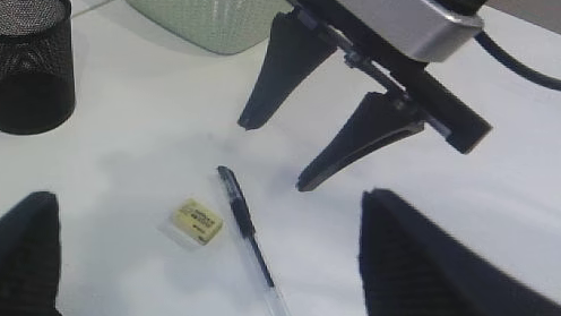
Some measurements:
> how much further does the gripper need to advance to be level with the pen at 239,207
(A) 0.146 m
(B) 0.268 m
B
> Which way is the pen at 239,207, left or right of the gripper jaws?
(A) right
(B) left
A
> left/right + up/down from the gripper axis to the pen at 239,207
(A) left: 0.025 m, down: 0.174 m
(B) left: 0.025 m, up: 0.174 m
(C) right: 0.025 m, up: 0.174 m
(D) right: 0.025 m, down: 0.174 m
D
